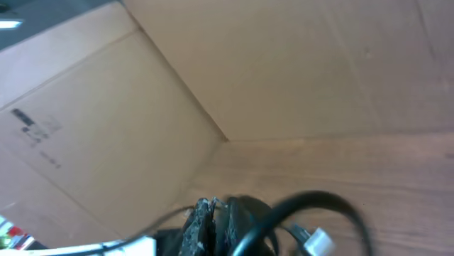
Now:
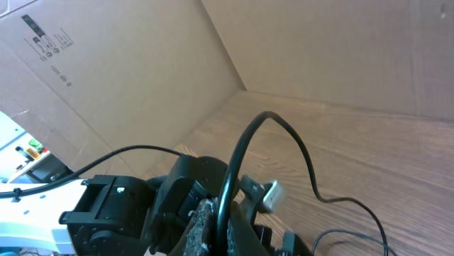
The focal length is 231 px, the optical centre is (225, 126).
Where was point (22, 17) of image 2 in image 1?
[11, 111]
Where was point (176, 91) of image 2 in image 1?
[164, 154]
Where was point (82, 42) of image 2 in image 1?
[70, 124]
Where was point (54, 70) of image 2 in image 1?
[43, 154]
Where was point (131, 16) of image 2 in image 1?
[114, 93]
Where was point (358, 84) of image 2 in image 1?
[325, 116]
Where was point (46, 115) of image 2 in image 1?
[35, 202]
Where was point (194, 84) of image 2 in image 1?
[180, 145]
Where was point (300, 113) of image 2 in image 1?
[283, 151]
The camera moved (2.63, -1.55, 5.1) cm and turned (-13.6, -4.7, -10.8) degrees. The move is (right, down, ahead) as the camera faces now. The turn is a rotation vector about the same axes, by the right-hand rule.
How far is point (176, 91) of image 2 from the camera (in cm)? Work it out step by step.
Match in image 1: (164, 154)
Lens distortion: small
With the camera's turn undone = (164, 154) rotated by (13.6, 4.7, 10.8) degrees = (185, 89)
Disparity in x = 185 - 176 = 9 px, too small to triangulate
Depth ≈ 98.0 cm
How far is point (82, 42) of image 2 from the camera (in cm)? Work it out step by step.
Match in image 1: (70, 124)
Lens distortion: small
With the camera's turn undone = (70, 124) rotated by (13.6, 4.7, 10.8) degrees = (98, 42)
Disparity in x = 98 - 82 = 16 px
Pixels from centre = 98 - 225 = -127 px
Depth = (focal length · move right - pixels from centre · move ahead) / disparity = (231 · 2.63 - (-127) · 5.1) / 16 = (607.53 - (-647.7)) / 16 = 1255.23 / 16 = 78.5 cm
